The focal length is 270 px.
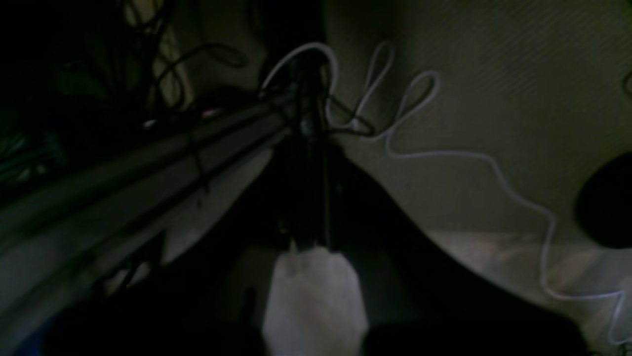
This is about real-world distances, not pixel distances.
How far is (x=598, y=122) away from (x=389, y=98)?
0.645 ft

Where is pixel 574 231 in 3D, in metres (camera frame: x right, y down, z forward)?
(0.288, 0.059, 0.299)

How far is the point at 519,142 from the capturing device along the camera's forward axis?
0.900 feet

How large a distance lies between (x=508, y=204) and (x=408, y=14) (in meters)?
0.229

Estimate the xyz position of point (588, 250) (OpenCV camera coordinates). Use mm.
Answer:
(310, 83, 304)

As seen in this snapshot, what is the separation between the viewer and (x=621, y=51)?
8.94 inches

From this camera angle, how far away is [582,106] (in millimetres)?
250

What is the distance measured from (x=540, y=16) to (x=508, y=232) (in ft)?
0.726

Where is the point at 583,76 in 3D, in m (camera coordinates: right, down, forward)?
(0.241, -0.092, 0.241)

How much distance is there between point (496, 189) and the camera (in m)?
0.298

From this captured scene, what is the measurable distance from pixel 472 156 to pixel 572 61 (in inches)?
4.50

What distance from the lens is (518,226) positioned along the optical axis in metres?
0.309

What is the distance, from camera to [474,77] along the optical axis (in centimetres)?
26.0

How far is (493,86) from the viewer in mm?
259

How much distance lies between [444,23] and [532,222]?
23.6 cm

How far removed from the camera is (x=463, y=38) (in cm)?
24.9

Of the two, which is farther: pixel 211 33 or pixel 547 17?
pixel 211 33

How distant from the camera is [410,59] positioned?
0.266m
